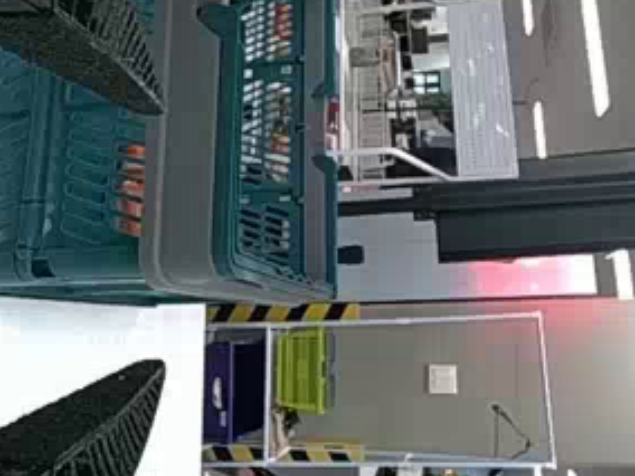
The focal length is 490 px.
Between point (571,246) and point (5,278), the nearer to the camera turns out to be point (5,278).
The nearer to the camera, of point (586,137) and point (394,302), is point (394,302).
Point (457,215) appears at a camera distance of 1.54 meters.
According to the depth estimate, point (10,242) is 0.33 meters from the camera.
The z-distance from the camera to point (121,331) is 0.58 meters.
